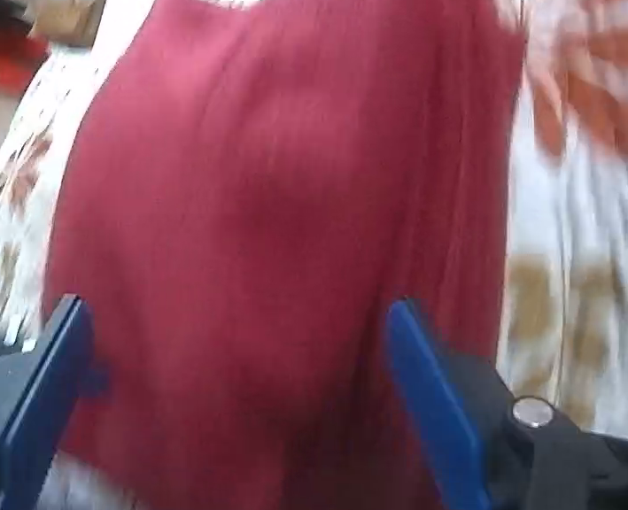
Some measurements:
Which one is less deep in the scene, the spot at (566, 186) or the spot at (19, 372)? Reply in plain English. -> Of the spot at (19, 372) and the spot at (566, 186), the one nearer the lens is the spot at (19, 372).
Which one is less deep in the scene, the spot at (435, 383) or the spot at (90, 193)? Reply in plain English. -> Of the spot at (90, 193) and the spot at (435, 383), the one nearer the lens is the spot at (435, 383).
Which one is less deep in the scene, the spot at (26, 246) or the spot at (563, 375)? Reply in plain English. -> Of the spot at (563, 375) and the spot at (26, 246), the one nearer the lens is the spot at (563, 375).
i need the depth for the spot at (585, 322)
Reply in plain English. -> The spot at (585, 322) has a depth from the camera of 20.7 centimeters.
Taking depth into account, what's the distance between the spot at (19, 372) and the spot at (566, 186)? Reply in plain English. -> As the crow flies, the spot at (19, 372) to the spot at (566, 186) is 20.1 centimeters.
